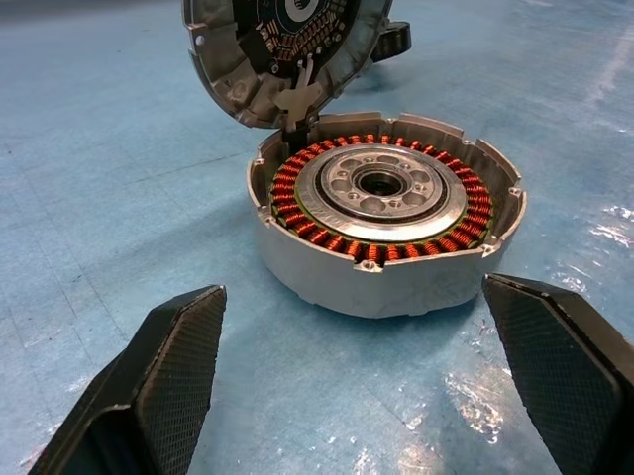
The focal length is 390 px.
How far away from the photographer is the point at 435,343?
122mm

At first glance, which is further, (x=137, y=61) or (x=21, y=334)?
(x=137, y=61)

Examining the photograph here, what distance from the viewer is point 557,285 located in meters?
0.140

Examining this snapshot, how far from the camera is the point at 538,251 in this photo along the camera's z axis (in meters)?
0.152

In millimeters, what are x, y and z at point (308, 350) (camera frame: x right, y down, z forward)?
(-3, 34, 120)

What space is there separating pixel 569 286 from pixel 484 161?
0.055 metres

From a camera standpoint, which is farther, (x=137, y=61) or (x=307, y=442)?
(x=137, y=61)

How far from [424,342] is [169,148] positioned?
159 millimetres

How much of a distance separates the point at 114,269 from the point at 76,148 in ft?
0.322

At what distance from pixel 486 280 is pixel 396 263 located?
0.95 inches

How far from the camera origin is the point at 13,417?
0.105 meters

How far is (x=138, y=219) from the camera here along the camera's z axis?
6.43 inches

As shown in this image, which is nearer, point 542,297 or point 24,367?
point 542,297

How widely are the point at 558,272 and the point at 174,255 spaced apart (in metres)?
0.144

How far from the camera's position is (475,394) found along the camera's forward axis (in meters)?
0.110

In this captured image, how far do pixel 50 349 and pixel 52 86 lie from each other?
213mm

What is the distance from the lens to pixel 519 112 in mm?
238

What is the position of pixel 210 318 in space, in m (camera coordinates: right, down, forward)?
(-0.026, 0.019, 0.095)

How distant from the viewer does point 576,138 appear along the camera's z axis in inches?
8.54

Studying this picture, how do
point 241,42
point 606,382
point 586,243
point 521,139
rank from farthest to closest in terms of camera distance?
point 521,139, point 586,243, point 241,42, point 606,382

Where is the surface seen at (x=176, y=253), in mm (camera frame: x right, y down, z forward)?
(-54, 6, 149)

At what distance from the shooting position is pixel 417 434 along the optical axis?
4.02 inches

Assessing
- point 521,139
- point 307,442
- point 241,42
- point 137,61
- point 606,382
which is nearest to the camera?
point 606,382
